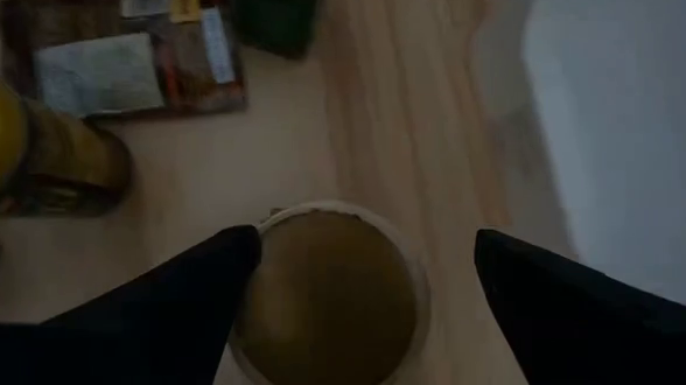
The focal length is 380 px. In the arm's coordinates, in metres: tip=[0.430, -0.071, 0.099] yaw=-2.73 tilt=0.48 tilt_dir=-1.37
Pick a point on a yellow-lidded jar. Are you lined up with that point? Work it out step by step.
Yellow-lidded jar: at (1, 140)
Where the gripper would land: (366, 240)
Error right in the picture ≈ -0.104 m
Error up in the picture ≈ 0.028 m
Picture right, in the arm's axes = (cos(yaw), sin(yaw)) = (cos(-2.73), sin(-2.73)) = (-0.916, -0.400)
Picture up, in the arm's axes = (-sin(yaw), cos(yaw)) = (0.400, -0.916)
Move = error right * picture right + error up * picture up = -0.104 * (-0.916, -0.400) + 0.028 * (0.400, -0.916) = (0.106, 0.016) m
Goal = tip + move = (0.430, -0.071) + (0.106, 0.016) = (0.536, -0.055) m
Distance to move = sqrt(0.106^2 + 0.016^2) = 0.107 m
Lined up (within 0.02 m)? 0.107 >= 0.02, so no
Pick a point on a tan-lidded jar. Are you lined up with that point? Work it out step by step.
Tan-lidded jar: at (331, 294)
Where the gripper would land: (366, 240)
Error right in the picture ≈ -0.010 m
Error up in the picture ≈ -0.015 m
Picture right, in the arm's axes = (cos(yaw), sin(yaw)) = (cos(-2.73), sin(-2.73)) = (-0.916, -0.400)
Picture up, in the arm's axes = (-sin(yaw), cos(yaw)) = (0.400, -0.916)
Move = error right * picture right + error up * picture up = -0.010 * (-0.916, -0.400) + (-0.015) * (0.400, -0.916) = (0.003, 0.018) m
Goal = tip + move = (0.430, -0.071) + (0.003, 0.018) = (0.433, -0.053) m
Distance to move = sqrt(0.003^2 + 0.018^2) = 0.018 m
Lined up (within 0.02 m)? 0.018 < 0.02, so yes
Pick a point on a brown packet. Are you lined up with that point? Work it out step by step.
Brown packet: at (128, 50)
Where the gripper would land: (366, 240)
Error right in the picture ≈ -0.107 m
Error up in the picture ≈ 0.093 m
Picture right, in the arm's axes = (cos(yaw), sin(yaw)) = (cos(-2.73), sin(-2.73)) = (-0.916, -0.400)
Picture up, in the arm's axes = (-sin(yaw), cos(yaw)) = (0.400, -0.916)
Move = error right * picture right + error up * picture up = -0.107 * (-0.916, -0.400) + 0.093 * (0.400, -0.916) = (0.135, -0.042) m
Goal = tip + move = (0.430, -0.071) + (0.135, -0.042) = (0.565, -0.113) m
Distance to move = sqrt(0.135^2 + (-0.042)^2) = 0.141 m
Lined up (within 0.02 m)? 0.141 >= 0.02, so no
